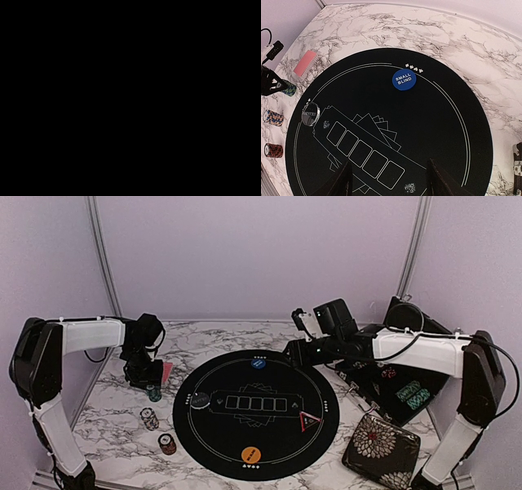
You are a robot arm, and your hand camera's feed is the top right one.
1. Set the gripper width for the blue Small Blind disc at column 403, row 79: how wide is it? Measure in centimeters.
4.9 centimeters
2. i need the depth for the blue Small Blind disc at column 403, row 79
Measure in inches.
11.0 inches
